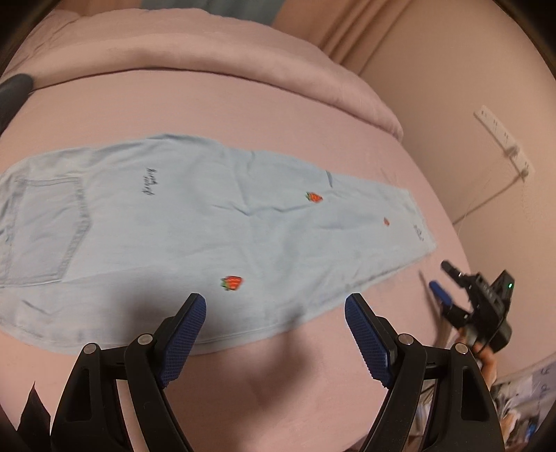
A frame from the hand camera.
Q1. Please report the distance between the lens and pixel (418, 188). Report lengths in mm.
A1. That's 520 mm.

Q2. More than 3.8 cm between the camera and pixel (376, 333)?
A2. Yep

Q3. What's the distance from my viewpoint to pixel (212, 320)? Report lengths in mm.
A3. I'd estimate 162 mm.

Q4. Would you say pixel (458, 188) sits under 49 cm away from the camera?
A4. Nope

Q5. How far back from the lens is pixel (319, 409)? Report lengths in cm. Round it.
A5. I'd say 16 cm.

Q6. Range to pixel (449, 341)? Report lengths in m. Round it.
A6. I'd estimate 0.30 m.

